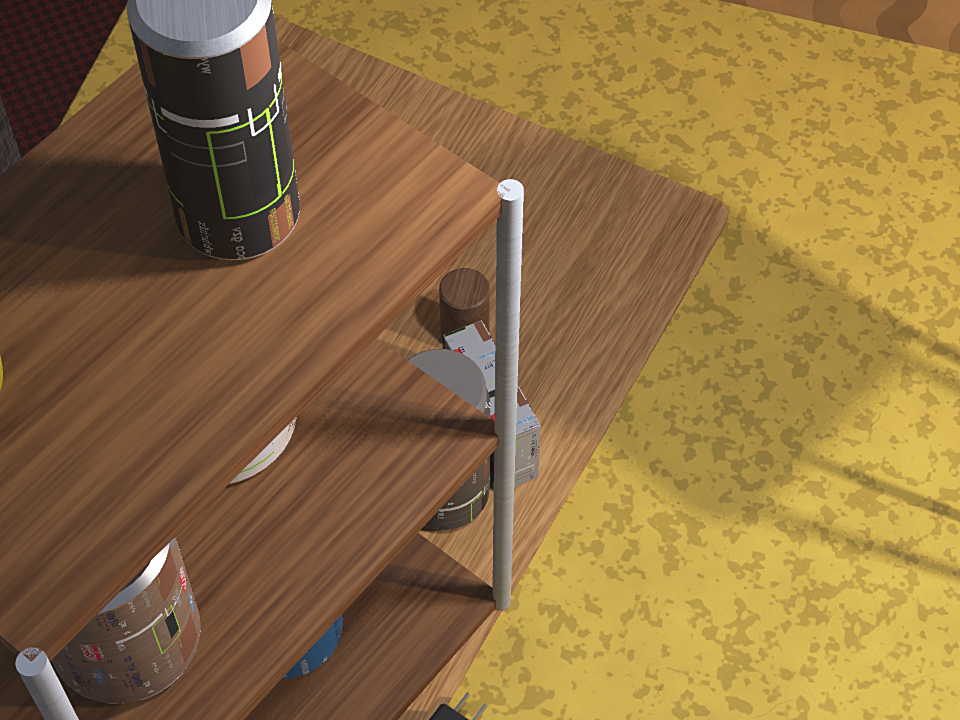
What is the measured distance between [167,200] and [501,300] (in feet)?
0.540

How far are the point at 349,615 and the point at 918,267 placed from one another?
47.6cm

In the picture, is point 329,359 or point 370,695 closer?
point 329,359

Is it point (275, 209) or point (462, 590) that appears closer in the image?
point (275, 209)

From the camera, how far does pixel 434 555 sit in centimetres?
115.1

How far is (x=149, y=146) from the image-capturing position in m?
0.802

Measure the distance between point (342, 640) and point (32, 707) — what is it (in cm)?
27.4

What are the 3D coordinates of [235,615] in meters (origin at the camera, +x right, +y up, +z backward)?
(-0.121, -0.127, -0.905)

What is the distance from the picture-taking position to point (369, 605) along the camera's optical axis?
1132 millimetres

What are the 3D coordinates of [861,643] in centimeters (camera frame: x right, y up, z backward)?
(23.7, -17.6, -113.3)

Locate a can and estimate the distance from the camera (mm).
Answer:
(219, 121), 689 mm

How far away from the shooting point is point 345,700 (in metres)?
1.099

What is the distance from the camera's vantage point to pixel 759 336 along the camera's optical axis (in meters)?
1.255

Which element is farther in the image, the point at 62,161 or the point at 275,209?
the point at 62,161

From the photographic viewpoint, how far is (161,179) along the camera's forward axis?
793 mm

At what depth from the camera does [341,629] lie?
1115mm

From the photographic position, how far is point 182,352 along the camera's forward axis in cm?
74.5

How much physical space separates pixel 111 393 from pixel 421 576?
44.1 cm
